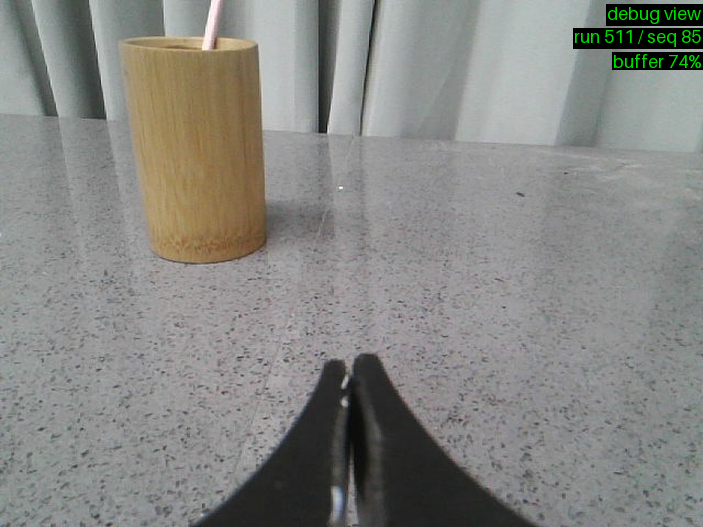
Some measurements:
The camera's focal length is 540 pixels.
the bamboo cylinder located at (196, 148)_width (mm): 74
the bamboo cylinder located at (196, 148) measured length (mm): 147
